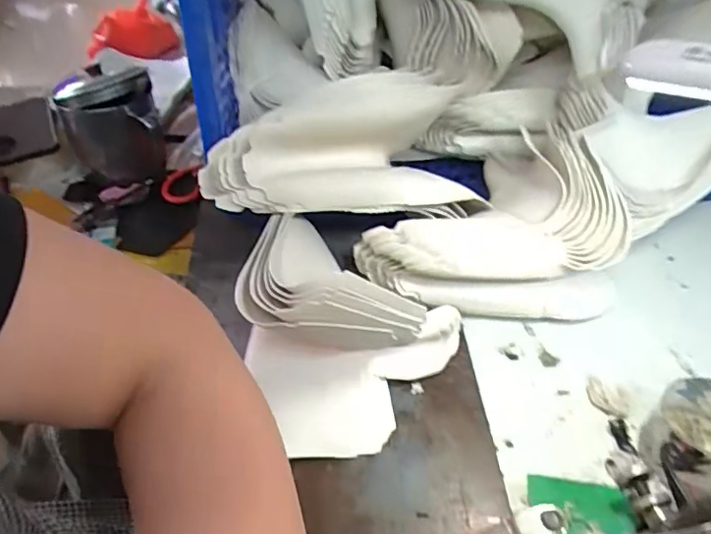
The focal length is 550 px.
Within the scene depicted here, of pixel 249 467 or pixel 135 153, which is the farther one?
pixel 135 153

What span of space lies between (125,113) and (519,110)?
46.6cm

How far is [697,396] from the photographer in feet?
1.321

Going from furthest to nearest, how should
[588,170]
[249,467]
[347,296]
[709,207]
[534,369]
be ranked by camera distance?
1. [709,207]
2. [534,369]
3. [588,170]
4. [347,296]
5. [249,467]

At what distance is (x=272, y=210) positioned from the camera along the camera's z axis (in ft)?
1.569

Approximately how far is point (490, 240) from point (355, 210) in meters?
0.117

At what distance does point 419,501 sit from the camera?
1.248ft

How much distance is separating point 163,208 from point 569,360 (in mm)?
513

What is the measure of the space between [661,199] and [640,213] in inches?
1.14

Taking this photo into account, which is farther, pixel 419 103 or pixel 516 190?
pixel 516 190

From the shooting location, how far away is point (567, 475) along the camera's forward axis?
398 mm

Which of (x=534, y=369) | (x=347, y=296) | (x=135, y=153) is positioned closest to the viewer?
(x=347, y=296)

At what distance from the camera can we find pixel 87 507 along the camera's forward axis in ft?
1.395

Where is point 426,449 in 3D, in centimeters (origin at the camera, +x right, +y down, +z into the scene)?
(5.3, 13.6, 40.9)

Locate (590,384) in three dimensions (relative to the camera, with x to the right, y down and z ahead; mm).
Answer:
(191, 95, 445)

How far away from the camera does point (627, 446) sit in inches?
16.16

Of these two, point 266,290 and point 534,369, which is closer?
point 266,290

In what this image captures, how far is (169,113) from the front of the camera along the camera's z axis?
0.928m

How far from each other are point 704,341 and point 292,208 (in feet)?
1.251

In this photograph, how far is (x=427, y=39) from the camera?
0.541 metres

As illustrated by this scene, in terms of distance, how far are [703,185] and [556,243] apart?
0.657 ft

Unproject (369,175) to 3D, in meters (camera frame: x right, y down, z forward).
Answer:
(0.012, -0.080, 0.477)

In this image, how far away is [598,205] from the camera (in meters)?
0.418
